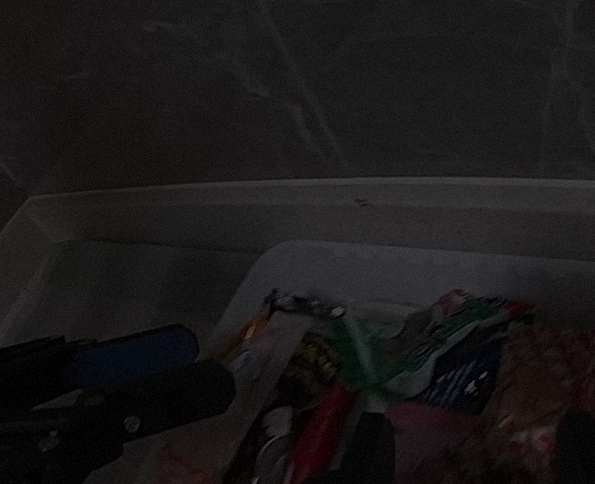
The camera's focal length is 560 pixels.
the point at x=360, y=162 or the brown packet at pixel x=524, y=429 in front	the brown packet at pixel x=524, y=429
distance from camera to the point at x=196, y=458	22.3 cm
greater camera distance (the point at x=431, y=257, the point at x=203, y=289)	the point at x=203, y=289
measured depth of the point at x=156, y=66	30.3 cm
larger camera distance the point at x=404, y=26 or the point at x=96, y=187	the point at x=96, y=187
